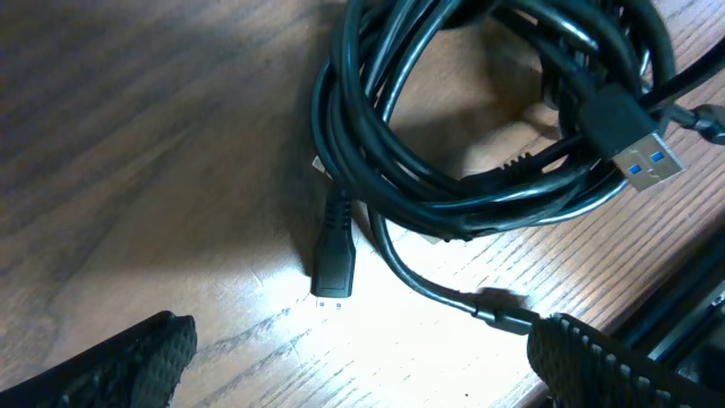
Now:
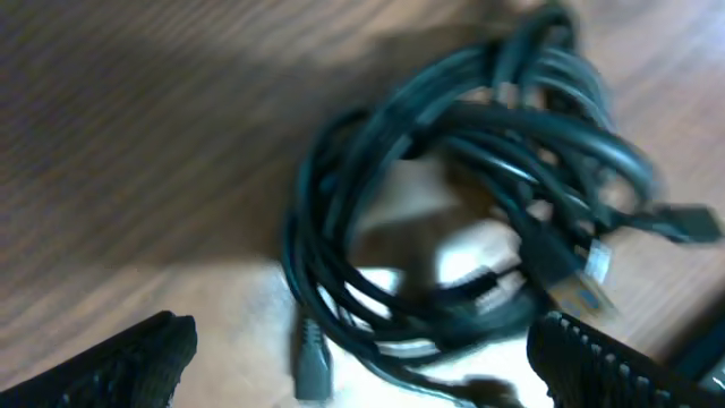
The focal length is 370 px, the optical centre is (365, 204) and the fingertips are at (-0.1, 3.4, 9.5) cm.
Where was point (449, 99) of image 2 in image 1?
out of view
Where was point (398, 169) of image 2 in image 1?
[433, 54]
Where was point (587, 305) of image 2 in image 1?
[655, 168]
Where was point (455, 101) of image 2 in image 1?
out of view
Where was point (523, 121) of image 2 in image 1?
out of view
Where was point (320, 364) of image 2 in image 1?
[342, 254]
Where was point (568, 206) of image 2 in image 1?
[630, 67]
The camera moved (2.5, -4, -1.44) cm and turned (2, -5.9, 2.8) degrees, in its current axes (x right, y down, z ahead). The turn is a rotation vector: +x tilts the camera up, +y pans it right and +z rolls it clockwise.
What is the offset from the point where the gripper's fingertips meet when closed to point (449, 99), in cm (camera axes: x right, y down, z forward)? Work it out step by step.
In image 1: out of view, so can't triangulate
Depth by eye ≈ 11.8 cm
Right of the camera = (x − centre x) × depth ÷ focal length = (449 − 365) × 11.8 ÷ 370 = 2.7 cm
Down from the camera = (y − centre y) × depth ÷ focal length = (99 − 204) × 11.8 ÷ 370 = -3.3 cm
From the fingertips = (right, down, depth) − fingertips = (2.7, -3.3, 11.8) − (-0.1, 3.4, 9.5) = (2.8, -6.7, 2.3) cm
Would closing now pinch that exact spot? no
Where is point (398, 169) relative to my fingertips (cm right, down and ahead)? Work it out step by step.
In image 1: (433, 54)
Lens distortion: small
With the camera's turn undone = (433, 54) rotated by (-2, 5.9, -2.8) degrees = (465, 61)
Parallax in y = 61 − 169 = -108 px
Pixels from centre = 61 − 204 = -143 px
Depth = (focal length × move down − pixels from centre × move ahead) ÷ parallax = (370 × (-4) − (-143) × (-1.44)) ÷ (-108) = (-1480 − 205.92) ÷ (-108) = -1685.92 ÷ (-108) = 15.6 cm
Right of the camera = (x − centre x) × depth ÷ focal length = (398 − 365) × 15.6 ÷ 370 = 1.4 cm
Down from the camera = (y − centre y) × depth ÷ focal length = (169 − 204) × 15.6 ÷ 370 = -1.5 cm
From the fingertips = (right, down, depth) − fingertips = (1.4, -1.5, 15.6) − (-0.1, 3.4, 9.5) = (1.5, -4.9, 6.1) cm
Would closing now pinch that exact spot? no
